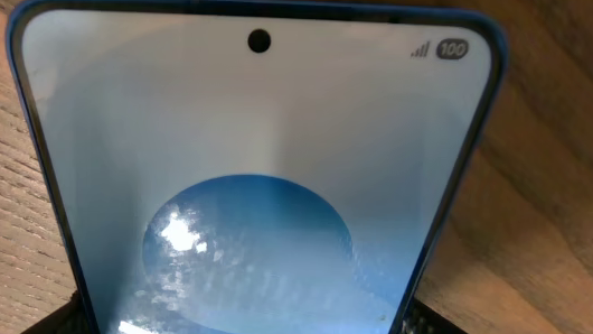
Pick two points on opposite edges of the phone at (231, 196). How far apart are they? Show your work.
Actual span ~ 8.1 cm
Opposite edges: (48, 189), (449, 206)
Span in the image = sqrt((449 - 48)**2 + (206 - 189)**2) = 401 px
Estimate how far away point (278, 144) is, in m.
0.067
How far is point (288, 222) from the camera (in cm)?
7.5
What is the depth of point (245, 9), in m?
0.057
